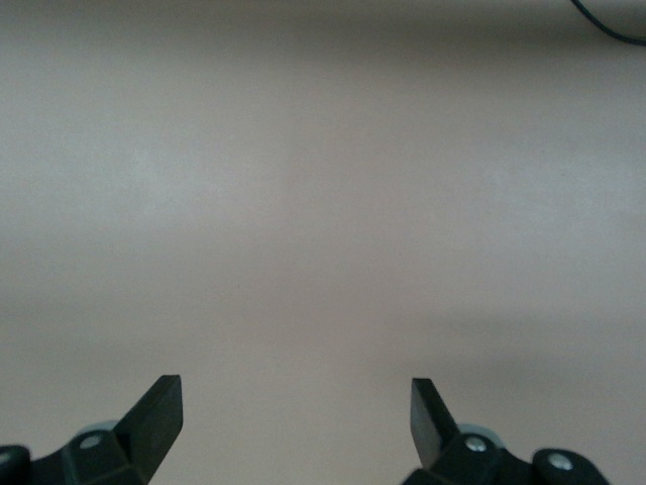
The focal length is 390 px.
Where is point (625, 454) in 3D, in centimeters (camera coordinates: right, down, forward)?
(41.3, 29.0, 53.5)

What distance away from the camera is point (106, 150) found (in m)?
0.53

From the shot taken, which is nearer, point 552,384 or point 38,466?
point 38,466

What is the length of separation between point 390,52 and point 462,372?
0.45m

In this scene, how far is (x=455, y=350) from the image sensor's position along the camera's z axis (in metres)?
0.53

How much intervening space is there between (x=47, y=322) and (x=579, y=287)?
736 millimetres

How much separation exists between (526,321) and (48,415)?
0.68 m

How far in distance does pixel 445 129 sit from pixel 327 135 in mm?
159

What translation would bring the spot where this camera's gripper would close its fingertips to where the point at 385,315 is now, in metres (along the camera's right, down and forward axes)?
(0.092, 0.038, 0.370)

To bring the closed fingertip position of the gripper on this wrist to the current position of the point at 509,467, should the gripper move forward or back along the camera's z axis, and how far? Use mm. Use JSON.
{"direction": "back", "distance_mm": 63}

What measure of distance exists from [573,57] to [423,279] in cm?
35.9

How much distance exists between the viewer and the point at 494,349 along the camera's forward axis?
53.3 centimetres

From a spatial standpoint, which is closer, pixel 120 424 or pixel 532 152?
pixel 120 424

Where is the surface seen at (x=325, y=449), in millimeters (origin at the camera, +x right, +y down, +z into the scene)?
(0, 286, 541)

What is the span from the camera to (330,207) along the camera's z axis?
0.53 m

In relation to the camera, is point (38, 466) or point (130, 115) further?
point (130, 115)

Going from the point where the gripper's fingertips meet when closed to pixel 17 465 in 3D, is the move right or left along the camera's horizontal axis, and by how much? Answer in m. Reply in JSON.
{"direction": "left", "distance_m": 0.066}

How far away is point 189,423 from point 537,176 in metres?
0.59

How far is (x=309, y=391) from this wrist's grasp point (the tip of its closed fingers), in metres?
0.40

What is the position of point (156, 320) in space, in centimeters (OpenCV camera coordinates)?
(-23.3, 10.6, 53.7)

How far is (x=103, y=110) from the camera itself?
0.53 meters

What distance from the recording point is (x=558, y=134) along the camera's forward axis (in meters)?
0.52

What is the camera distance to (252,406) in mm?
541

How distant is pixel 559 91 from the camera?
1.703 ft

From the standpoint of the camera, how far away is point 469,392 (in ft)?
1.76
